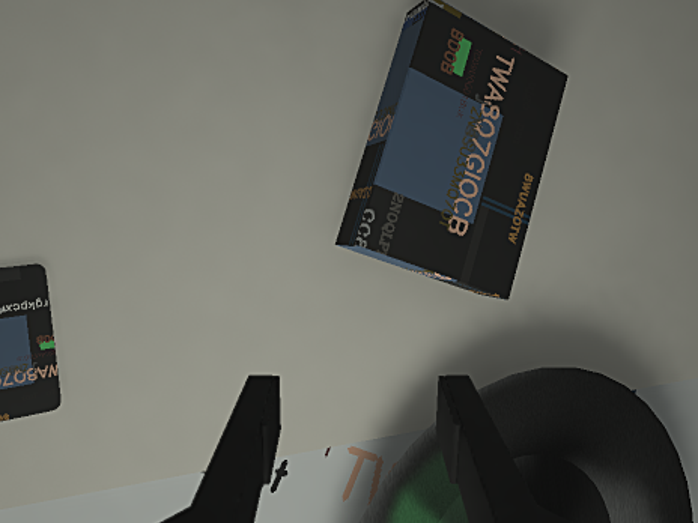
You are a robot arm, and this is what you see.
front-most of point (576,498), the box at (455,154) = the box at (455,154)
farther target (point (230,42), point (668,429)) = point (668,429)
shallower of point (653,178) and point (125,380) = point (125,380)
